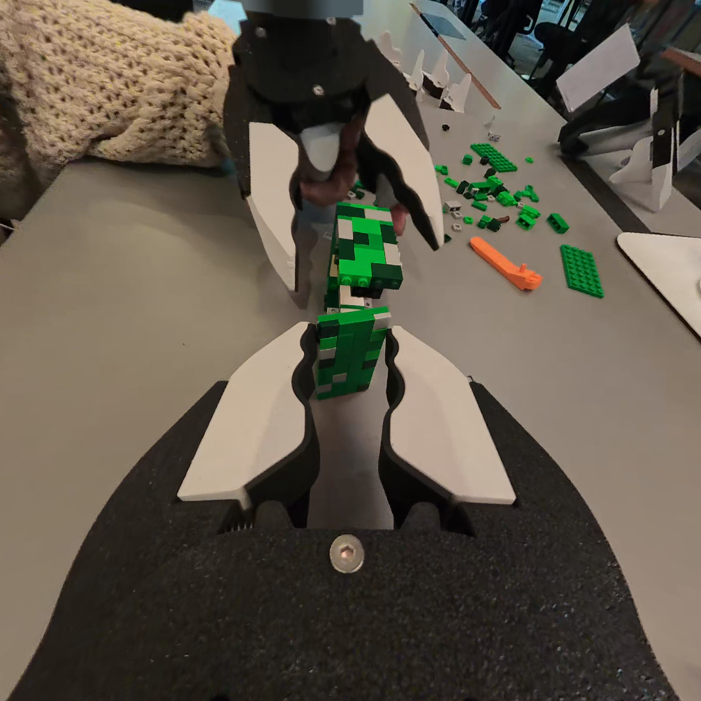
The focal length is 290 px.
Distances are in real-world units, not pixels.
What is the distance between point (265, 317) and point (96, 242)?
132 mm

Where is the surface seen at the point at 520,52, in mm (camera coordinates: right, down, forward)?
(2095, -3678, 3633)

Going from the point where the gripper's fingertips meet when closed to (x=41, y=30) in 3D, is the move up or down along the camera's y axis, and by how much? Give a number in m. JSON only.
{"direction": "up", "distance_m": 0.205}

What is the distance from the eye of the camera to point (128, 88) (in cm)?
21.6

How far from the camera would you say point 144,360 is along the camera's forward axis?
0.168m

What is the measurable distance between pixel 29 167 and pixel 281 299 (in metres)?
0.241

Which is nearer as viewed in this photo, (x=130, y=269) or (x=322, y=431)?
(x=322, y=431)

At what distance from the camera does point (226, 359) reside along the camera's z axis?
0.578 feet

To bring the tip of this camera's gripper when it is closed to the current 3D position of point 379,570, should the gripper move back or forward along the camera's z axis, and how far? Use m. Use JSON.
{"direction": "back", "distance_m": 0.096}

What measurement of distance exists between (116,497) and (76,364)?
0.469ft

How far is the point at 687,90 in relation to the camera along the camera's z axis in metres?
1.342

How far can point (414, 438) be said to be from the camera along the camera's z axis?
7.4 cm

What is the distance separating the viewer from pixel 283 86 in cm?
16.1

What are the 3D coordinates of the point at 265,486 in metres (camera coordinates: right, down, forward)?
(-0.019, 0.030, 0.064)

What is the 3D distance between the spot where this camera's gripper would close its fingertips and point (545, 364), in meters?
0.164

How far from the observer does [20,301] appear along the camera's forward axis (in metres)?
0.173

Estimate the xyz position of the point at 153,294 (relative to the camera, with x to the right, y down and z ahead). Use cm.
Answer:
(-12.8, -3.6, 19.1)

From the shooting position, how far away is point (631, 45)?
211.6 cm

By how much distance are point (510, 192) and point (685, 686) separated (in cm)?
40.7

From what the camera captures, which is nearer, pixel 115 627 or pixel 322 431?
pixel 115 627

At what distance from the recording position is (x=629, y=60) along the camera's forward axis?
216.1 centimetres

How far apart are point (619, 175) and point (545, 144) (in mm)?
117

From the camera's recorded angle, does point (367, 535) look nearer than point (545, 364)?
Yes

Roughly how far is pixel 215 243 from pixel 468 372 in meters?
0.210

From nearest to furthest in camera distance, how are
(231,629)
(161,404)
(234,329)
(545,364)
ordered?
(231,629), (161,404), (234,329), (545,364)

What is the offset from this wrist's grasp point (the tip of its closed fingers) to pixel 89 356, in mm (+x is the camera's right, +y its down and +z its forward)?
(-145, 13, 20)

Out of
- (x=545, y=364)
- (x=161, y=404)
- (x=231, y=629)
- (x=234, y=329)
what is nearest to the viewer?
(x=231, y=629)
